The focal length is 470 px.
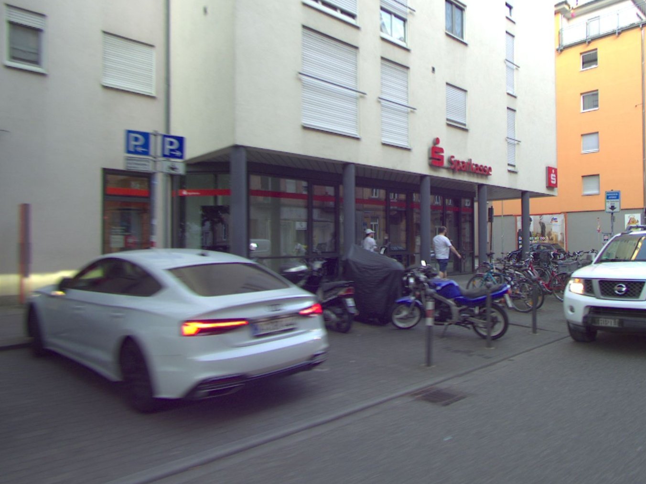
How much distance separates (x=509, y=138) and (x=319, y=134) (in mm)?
9072

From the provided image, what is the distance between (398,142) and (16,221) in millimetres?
9058

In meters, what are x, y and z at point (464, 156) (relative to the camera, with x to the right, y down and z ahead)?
(4.58, -2.66, 14.96)

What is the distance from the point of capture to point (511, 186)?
17.4m

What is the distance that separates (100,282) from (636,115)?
3294 centimetres

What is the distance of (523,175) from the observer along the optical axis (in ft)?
57.4

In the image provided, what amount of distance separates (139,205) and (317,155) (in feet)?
15.7

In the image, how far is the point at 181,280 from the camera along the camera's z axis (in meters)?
4.53

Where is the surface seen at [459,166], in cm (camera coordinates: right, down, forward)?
(430, -228, 1460)

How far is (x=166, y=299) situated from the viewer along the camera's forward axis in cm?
444

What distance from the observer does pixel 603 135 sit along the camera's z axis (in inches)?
1175

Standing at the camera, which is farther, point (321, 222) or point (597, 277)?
point (321, 222)

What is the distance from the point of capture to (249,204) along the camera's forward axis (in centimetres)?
1191

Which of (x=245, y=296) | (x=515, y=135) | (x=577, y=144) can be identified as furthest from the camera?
(x=577, y=144)

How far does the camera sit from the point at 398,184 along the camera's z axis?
50.9 ft

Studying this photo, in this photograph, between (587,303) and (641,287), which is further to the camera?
(587,303)

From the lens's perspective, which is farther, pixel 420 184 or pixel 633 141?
pixel 633 141

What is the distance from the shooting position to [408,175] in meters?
14.6

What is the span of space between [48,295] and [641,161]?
32.5 metres

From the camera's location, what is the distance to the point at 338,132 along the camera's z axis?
37.7ft

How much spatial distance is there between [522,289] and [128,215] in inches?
373

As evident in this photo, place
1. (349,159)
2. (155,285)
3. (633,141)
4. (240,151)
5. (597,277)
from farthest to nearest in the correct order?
1. (633,141)
2. (349,159)
3. (240,151)
4. (597,277)
5. (155,285)

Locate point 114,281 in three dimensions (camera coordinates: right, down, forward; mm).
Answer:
(-2192, 399, 5218)
